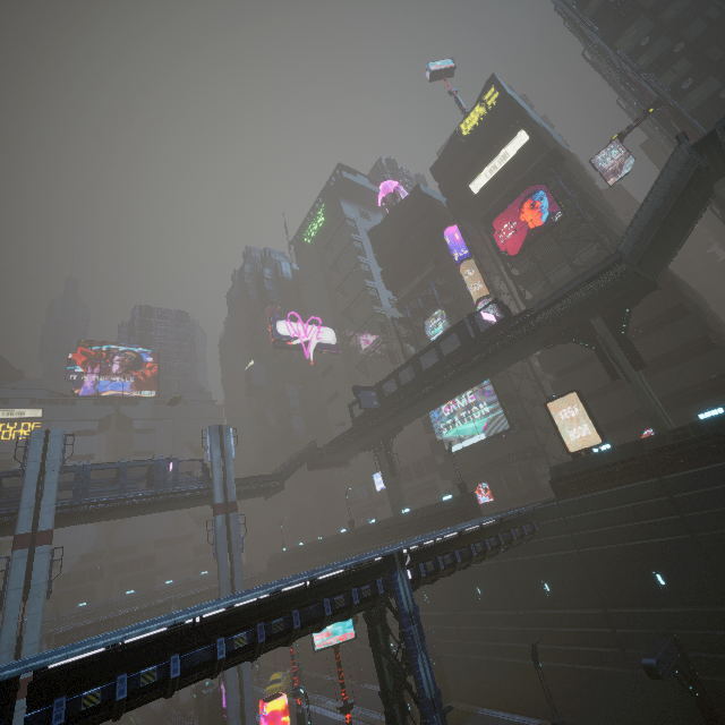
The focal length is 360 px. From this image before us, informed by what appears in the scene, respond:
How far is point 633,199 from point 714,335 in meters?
58.9

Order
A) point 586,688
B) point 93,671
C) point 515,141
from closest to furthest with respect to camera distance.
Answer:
point 93,671
point 586,688
point 515,141

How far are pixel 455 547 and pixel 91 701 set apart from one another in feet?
51.8

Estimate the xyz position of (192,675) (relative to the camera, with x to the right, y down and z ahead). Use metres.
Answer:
(-5.27, 9.68, 11.20)

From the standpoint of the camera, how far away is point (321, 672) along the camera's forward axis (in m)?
43.2

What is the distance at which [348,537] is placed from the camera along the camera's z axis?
138 feet

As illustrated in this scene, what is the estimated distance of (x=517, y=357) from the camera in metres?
30.8

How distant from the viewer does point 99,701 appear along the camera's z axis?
32.0 feet

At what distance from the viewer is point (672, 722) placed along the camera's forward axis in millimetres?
18422

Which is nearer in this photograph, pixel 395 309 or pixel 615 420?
pixel 615 420

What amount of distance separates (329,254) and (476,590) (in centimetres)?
6721

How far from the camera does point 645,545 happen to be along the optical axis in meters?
19.7

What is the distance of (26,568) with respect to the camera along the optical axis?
2653 centimetres

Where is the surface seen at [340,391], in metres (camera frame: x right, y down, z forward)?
(-4.34, 5.67, 71.19)

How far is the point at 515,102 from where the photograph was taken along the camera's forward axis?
40.7 metres

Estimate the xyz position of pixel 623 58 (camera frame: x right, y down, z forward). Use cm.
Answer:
(2213, -2577, 3072)

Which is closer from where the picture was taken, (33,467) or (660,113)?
(33,467)

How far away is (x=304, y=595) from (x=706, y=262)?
3850 inches

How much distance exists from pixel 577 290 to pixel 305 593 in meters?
23.7

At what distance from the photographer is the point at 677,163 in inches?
815

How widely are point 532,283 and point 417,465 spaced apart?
98.0 ft

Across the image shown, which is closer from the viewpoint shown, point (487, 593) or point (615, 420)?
point (487, 593)

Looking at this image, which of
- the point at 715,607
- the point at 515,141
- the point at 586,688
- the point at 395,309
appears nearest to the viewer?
the point at 715,607
